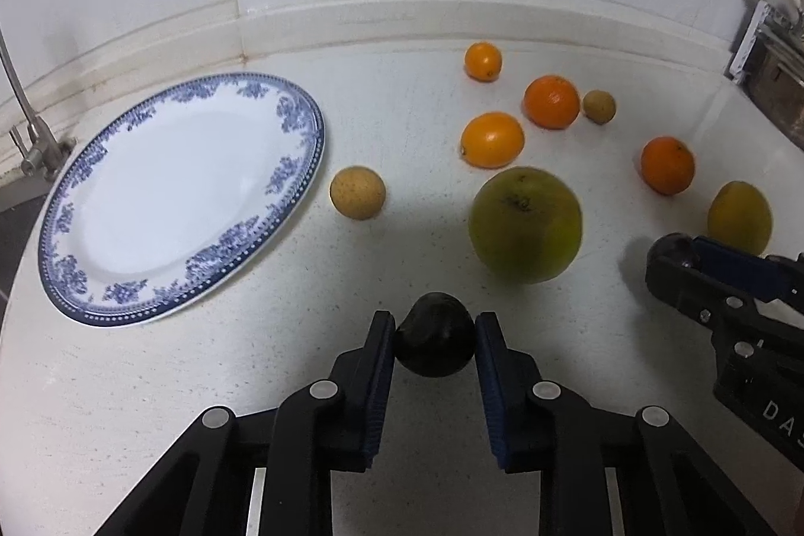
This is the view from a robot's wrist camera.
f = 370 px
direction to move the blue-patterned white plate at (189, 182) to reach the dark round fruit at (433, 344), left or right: right
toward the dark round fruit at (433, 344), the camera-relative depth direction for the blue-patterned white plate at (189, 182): closer
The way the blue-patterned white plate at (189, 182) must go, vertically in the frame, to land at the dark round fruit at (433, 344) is down.
